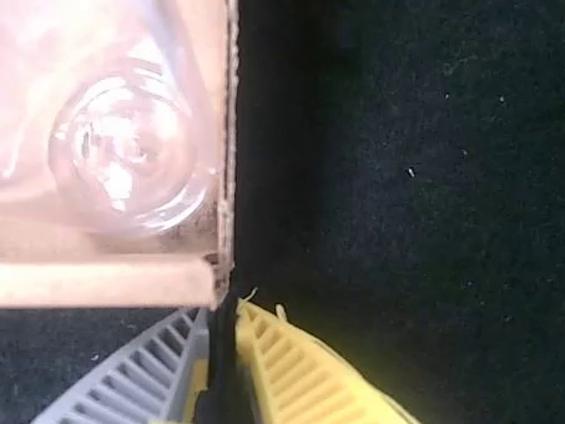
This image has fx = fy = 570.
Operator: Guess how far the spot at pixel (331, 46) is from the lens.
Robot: about 5.8 inches
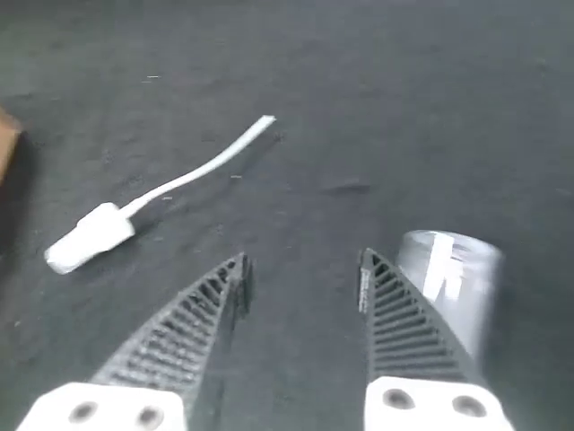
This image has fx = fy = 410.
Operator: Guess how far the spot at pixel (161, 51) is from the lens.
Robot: about 12.0 inches
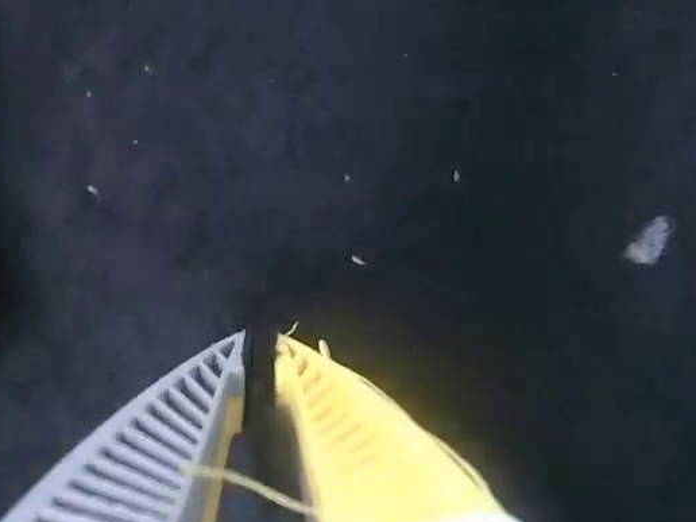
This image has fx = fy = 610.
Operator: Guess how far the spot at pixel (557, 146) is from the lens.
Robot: about 5.7 inches
